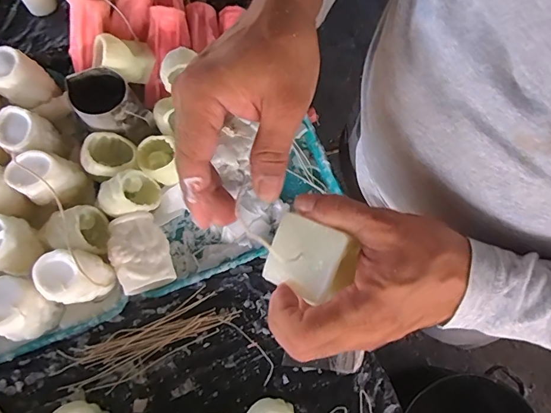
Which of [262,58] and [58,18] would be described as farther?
[58,18]

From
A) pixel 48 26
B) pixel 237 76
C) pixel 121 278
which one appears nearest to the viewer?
pixel 237 76

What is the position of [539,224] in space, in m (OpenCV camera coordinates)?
(0.166, 0.011, 0.245)

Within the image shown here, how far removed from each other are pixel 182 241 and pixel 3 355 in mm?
277

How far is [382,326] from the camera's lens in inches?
9.36

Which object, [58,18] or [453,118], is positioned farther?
[58,18]

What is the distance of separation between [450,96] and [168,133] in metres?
0.441

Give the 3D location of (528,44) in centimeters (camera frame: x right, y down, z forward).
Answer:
(12.1, -7.7, 18.7)

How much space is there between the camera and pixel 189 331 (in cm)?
58.3

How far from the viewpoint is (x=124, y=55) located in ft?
1.958

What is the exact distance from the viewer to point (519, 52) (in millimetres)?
193

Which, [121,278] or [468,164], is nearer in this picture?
[468,164]

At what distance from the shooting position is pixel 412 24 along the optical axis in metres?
0.261

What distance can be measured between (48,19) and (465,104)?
0.725 meters

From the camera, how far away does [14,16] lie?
27.73 inches

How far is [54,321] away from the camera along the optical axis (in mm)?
582

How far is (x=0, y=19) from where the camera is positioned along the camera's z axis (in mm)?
700

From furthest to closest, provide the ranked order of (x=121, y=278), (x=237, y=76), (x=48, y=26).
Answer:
1. (x=48, y=26)
2. (x=121, y=278)
3. (x=237, y=76)

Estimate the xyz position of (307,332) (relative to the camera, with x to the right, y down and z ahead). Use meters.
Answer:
(0.019, 0.073, 0.232)

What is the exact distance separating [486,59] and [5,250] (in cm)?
57.5

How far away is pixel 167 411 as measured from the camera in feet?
1.839

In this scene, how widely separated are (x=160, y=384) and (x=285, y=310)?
405 millimetres

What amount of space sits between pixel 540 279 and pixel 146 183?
0.524m
